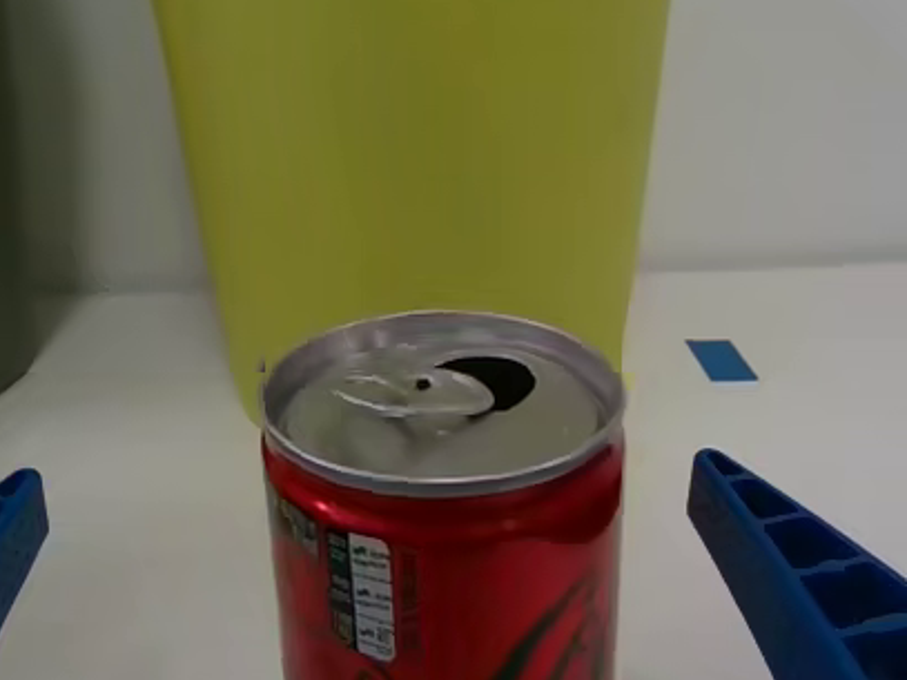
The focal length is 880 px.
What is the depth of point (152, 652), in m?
0.220
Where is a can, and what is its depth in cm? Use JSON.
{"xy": [442, 609], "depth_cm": 10.6}
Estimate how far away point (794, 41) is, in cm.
41.3
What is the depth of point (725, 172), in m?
0.437
